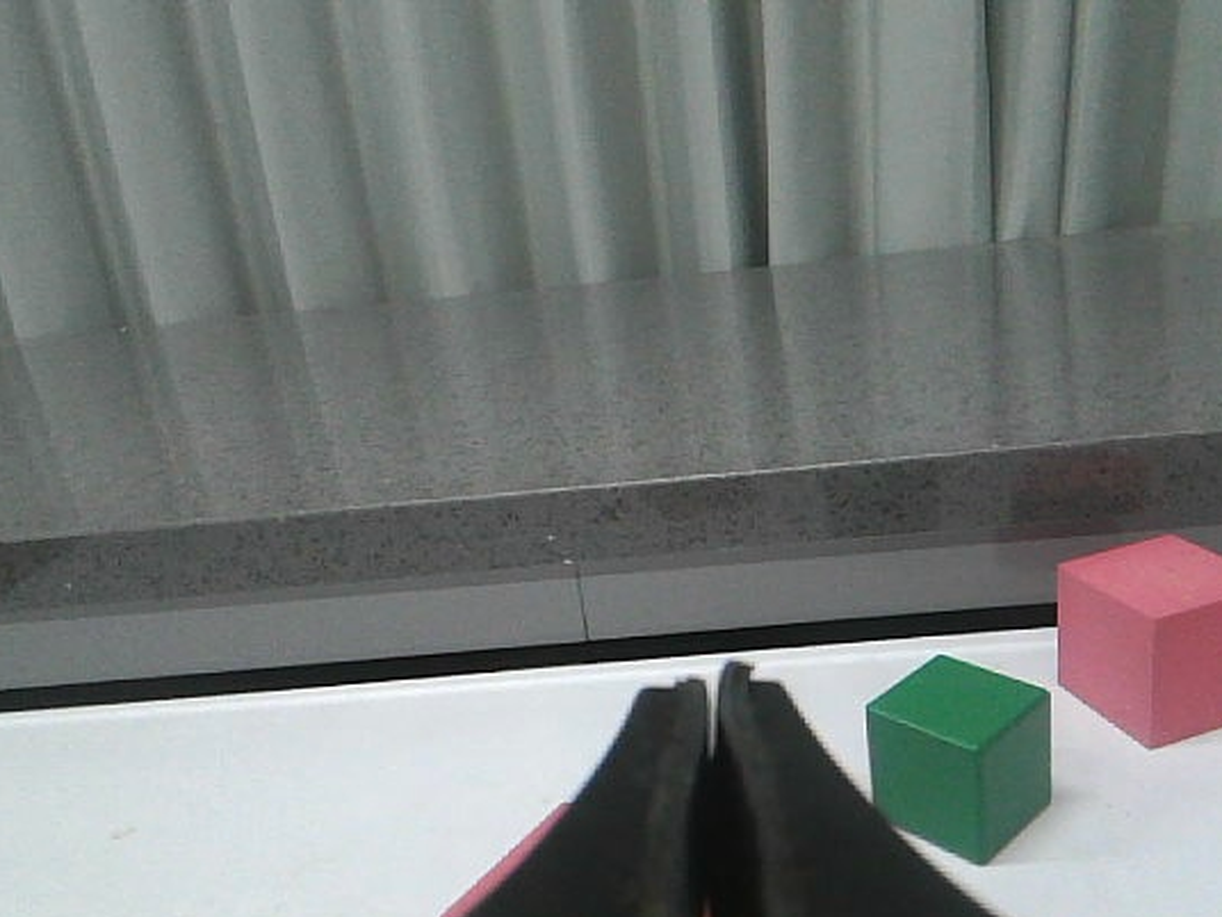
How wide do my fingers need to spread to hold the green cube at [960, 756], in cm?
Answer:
About 6.4 cm.
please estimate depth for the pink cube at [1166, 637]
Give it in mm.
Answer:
Close to 431 mm.
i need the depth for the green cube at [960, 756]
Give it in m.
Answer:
Approximately 0.383 m.
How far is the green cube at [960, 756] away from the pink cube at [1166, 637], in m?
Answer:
Roughly 0.107 m.
